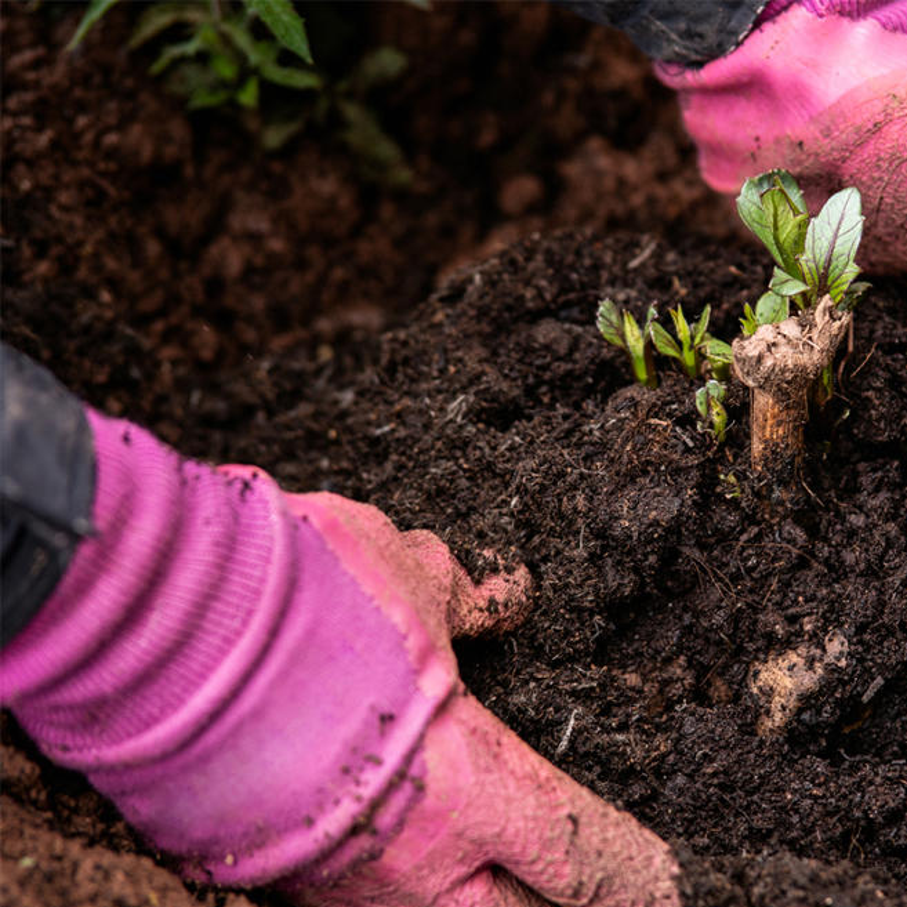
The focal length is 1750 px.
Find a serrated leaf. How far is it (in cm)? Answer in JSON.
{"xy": [834, 242], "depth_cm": 44.3}
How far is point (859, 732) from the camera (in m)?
0.453
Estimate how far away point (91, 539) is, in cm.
37.6
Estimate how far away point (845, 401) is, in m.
0.468
